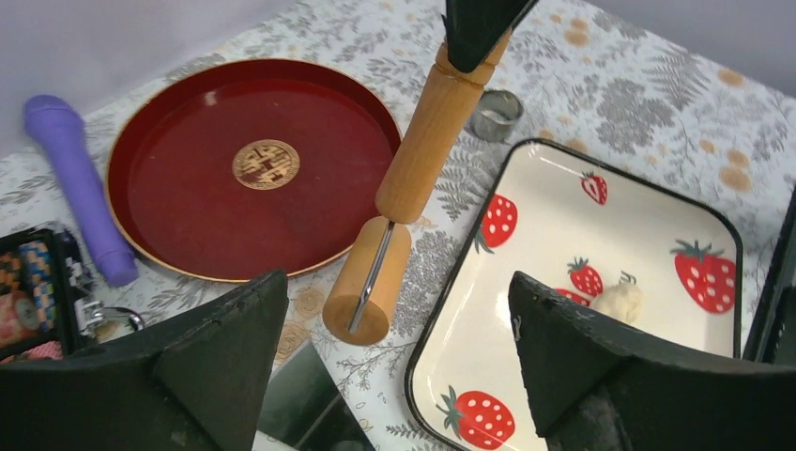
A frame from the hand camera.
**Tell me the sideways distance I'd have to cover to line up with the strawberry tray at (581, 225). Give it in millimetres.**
200 millimetres right

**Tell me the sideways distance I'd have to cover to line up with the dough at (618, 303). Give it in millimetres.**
199 millimetres right

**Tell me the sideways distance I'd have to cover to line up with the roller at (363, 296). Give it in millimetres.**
17 millimetres left

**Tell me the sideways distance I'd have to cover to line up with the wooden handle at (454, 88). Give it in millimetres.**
28 millimetres right

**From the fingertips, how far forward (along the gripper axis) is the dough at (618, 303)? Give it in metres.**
around 0.101 metres

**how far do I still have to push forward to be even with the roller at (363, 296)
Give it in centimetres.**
around 3.1 centimetres

